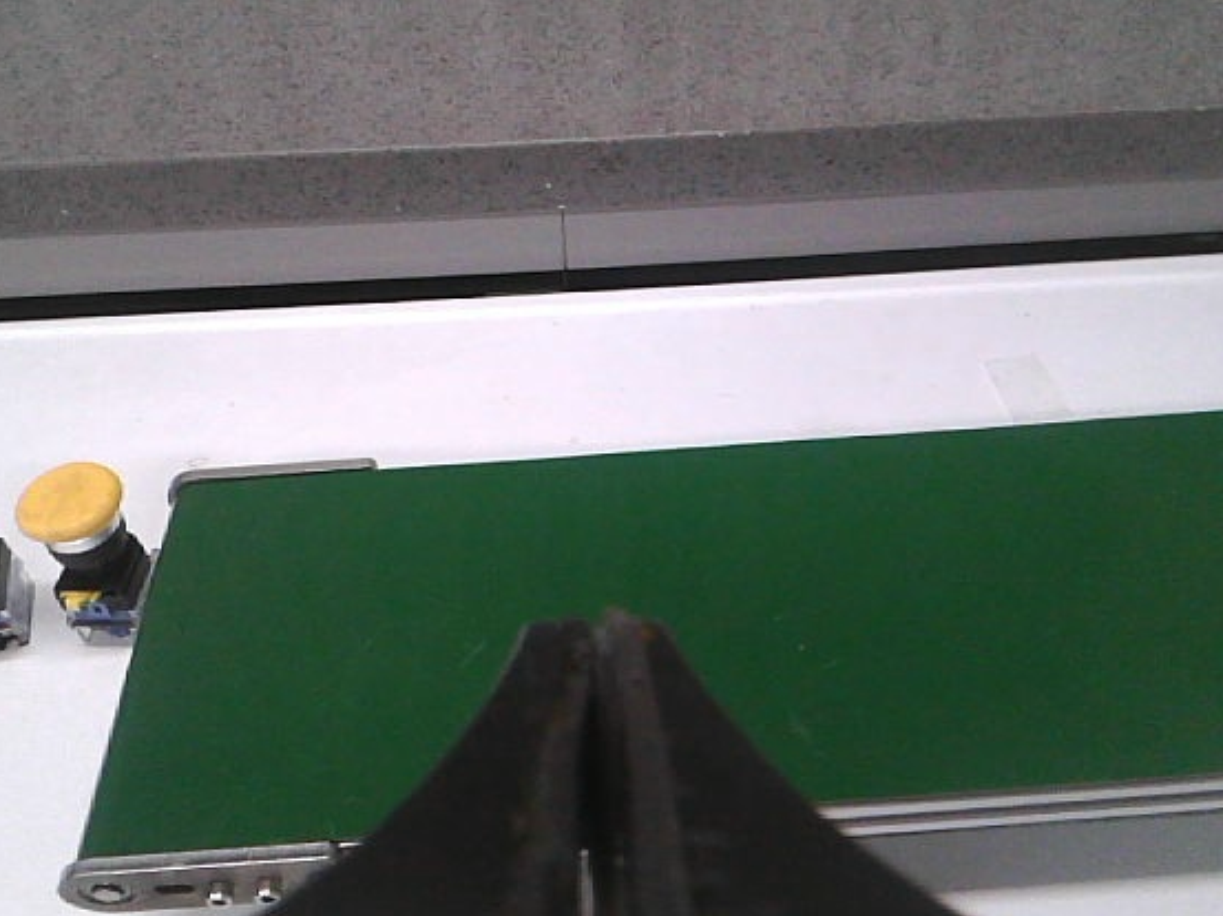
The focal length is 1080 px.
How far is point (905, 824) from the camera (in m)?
0.33
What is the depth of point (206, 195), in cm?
54.9
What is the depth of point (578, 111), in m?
0.55
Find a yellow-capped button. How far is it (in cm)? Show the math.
Location: (69, 503)
Endpoints: (18, 503), (120, 503)
Apparent size = 120 − 18 = 102 px
True size ≈ 3.7 cm
Distance = focal length × true size ÷ apparent size = 1080 × 3.7 ÷ 102 = 39.2 cm
